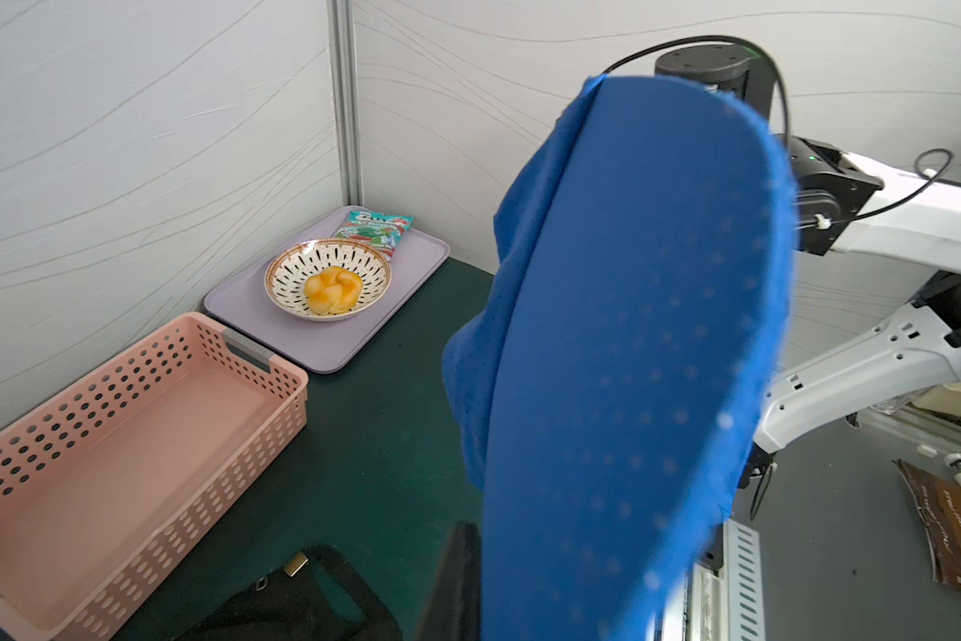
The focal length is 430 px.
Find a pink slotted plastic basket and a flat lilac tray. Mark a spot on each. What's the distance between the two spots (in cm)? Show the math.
Pink slotted plastic basket: pixel (101, 452), depth ≈ 49.3 cm
Flat lilac tray: pixel (340, 349), depth ≈ 64.8 cm
Gap in the image plane ≈ 24.3 cm
Depth gap = 64.8 - 49.3 = 15.5 cm
Total distance = √(gap in the image plane² + depth gap²) = √(24.3² + 15.5²) = 28.8 cm
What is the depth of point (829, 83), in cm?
54.6
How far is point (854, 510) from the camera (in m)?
0.59
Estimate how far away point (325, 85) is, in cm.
76.9
